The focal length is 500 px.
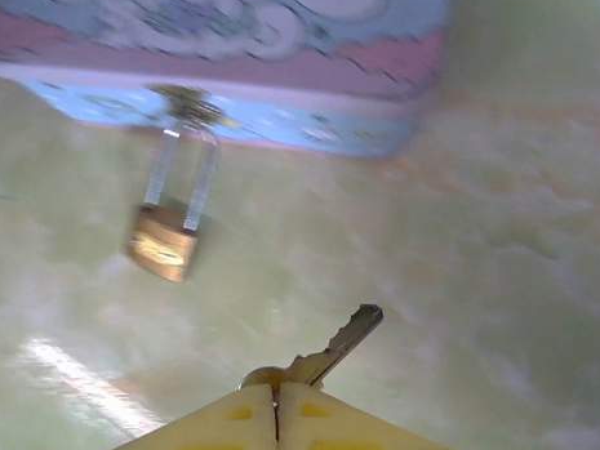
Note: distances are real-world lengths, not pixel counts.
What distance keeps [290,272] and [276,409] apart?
148mm

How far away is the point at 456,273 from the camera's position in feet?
0.72

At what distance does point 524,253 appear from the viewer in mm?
220

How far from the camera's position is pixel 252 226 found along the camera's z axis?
23.3cm

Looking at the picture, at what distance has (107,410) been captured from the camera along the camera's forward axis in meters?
0.23

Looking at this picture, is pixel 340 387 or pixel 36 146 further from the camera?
pixel 36 146

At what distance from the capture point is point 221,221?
234 millimetres

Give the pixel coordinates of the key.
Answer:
(334,348)

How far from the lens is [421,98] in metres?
0.16

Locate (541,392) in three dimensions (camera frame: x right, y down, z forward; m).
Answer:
(0.098, 0.068, 0.211)

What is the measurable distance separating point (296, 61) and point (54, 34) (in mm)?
89

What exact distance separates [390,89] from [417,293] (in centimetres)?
9.8

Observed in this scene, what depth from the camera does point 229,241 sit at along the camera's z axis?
9.15 inches

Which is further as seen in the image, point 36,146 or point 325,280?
point 36,146

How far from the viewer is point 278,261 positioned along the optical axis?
0.751 ft

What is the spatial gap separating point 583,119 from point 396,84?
0.12 meters

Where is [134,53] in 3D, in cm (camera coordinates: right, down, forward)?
(-5.7, -6.0, 16.9)
